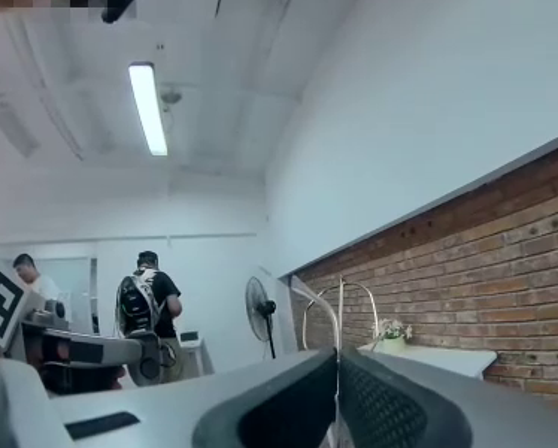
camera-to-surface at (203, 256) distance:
10.2 feet
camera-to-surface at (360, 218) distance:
4.1 feet
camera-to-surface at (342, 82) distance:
4.7 feet
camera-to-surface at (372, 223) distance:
3.8 feet
